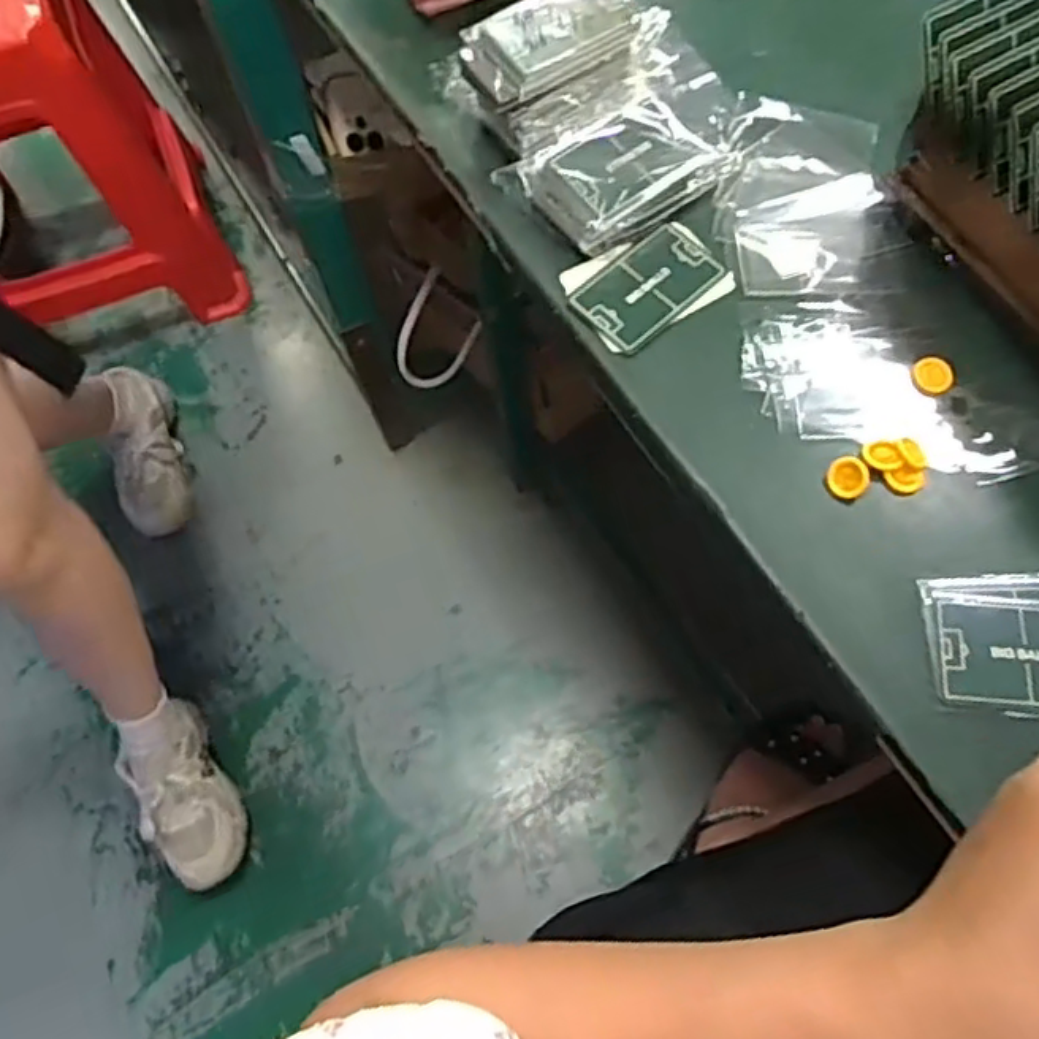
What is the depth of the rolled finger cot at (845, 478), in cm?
45.7
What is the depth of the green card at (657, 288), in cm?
50.7
